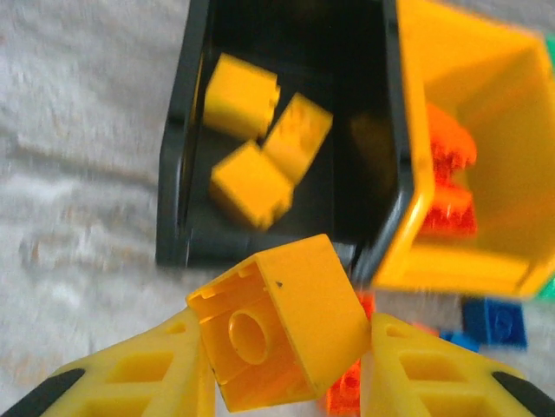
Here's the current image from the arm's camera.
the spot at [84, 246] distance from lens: 8 inches
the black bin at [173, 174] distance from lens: 6 inches
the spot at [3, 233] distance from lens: 7 inches
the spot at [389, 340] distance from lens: 3 inches
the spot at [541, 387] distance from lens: 10 inches
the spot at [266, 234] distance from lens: 7 inches
